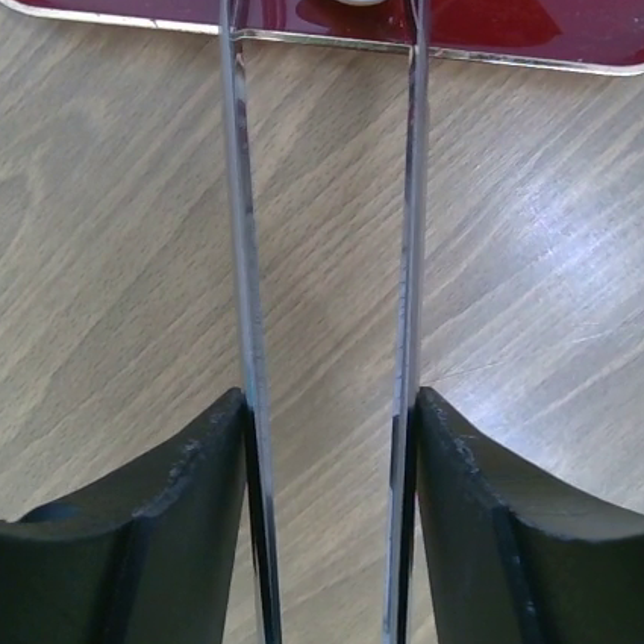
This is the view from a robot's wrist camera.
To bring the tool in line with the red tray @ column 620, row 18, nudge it right.
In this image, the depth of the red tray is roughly 193 mm.
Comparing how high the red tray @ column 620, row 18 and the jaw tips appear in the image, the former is higher.
